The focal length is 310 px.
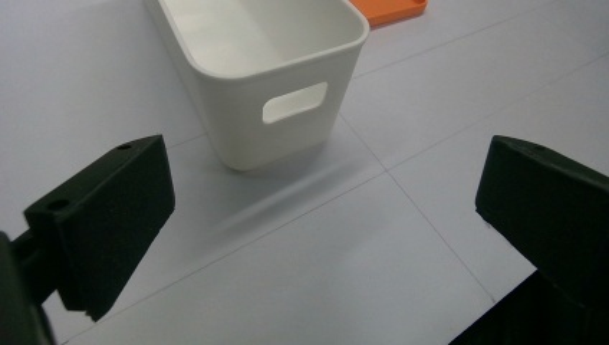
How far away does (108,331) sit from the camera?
163 millimetres

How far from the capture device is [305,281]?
0.612 ft

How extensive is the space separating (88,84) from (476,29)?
38.7 cm

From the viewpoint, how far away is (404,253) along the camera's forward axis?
0.660 feet

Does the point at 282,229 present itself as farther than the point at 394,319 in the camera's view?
Yes

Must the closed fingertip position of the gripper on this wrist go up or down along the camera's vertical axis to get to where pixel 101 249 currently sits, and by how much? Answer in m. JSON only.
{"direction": "down", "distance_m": 0.020}

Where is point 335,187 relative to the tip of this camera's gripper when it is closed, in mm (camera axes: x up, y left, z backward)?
(-15, -17, -115)

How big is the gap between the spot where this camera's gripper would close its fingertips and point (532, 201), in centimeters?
6.1

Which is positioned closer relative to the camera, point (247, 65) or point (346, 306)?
point (346, 306)

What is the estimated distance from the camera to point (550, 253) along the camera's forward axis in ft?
0.220

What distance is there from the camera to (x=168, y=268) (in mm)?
183

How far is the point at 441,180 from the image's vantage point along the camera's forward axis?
234 mm

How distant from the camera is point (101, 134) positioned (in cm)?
22.8

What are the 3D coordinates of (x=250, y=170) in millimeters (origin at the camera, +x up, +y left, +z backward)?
(2, 39, -223)

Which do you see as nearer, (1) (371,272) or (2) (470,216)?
(1) (371,272)

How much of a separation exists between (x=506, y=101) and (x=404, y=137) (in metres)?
0.117

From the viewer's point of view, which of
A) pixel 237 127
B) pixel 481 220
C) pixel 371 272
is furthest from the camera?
pixel 481 220

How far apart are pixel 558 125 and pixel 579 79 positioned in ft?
0.266

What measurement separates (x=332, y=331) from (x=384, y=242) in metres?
0.064

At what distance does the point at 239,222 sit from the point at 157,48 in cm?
18.9

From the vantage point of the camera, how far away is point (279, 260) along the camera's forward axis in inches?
7.55

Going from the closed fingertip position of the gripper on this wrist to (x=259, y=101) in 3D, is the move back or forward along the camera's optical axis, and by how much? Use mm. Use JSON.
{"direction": "forward", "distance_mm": 51}

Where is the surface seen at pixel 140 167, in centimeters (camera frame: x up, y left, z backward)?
(0.1, 3.9, -7.3)

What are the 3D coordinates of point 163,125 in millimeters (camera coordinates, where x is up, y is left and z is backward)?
(36, 108, -237)

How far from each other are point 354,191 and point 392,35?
0.195 meters

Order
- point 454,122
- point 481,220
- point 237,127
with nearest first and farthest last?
point 237,127 → point 481,220 → point 454,122

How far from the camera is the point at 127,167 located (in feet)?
0.223
